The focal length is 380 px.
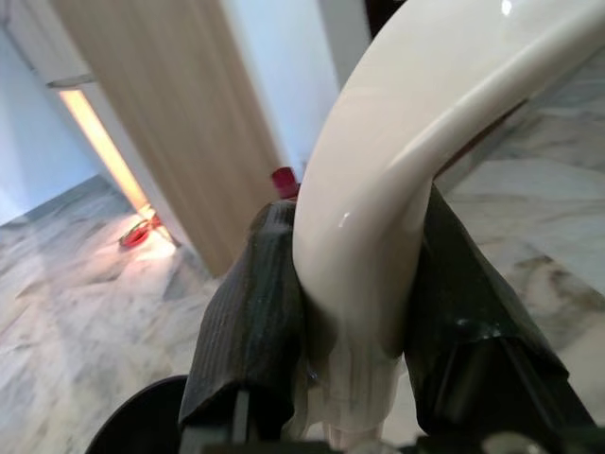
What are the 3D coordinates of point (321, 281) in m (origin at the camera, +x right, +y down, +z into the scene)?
(0.003, 0.010, 0.062)

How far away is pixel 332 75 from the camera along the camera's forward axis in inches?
37.03

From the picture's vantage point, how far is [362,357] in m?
0.07

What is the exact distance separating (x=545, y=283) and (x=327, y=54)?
775 millimetres

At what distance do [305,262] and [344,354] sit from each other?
0.069 ft

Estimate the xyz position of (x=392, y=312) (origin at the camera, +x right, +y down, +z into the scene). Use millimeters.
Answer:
(15, 15, 65)

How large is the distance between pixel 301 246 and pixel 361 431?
0.06 meters

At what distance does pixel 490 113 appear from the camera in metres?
0.07

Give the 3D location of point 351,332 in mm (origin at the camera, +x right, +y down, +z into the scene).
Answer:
(8, 19, 67)

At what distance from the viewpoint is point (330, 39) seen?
2.985ft

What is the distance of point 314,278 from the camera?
0.06 m

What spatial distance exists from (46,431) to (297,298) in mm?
1344

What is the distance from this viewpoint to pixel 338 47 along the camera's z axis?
931mm

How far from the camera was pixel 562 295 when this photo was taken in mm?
912

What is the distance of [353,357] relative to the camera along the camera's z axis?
7.2cm

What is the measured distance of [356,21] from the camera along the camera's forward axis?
93.6 centimetres
